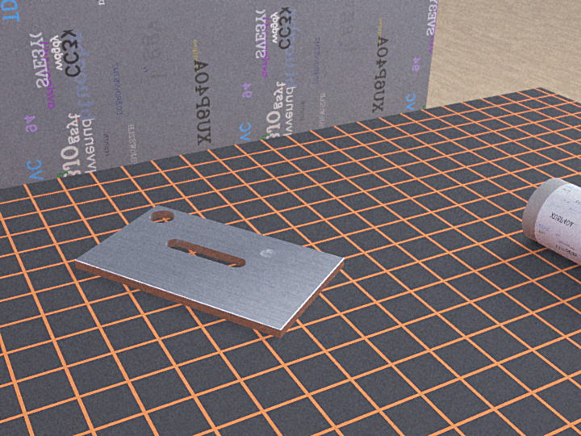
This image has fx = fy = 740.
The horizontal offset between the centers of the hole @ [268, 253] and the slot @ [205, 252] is 6 cm.
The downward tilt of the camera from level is 29°.
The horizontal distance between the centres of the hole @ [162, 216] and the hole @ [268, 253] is 12 cm.
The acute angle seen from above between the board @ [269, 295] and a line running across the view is 28°.
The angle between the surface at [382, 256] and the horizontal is 0°.
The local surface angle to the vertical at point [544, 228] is 2°.
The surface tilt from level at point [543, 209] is 62°.
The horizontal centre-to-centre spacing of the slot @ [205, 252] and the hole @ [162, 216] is 8 cm.
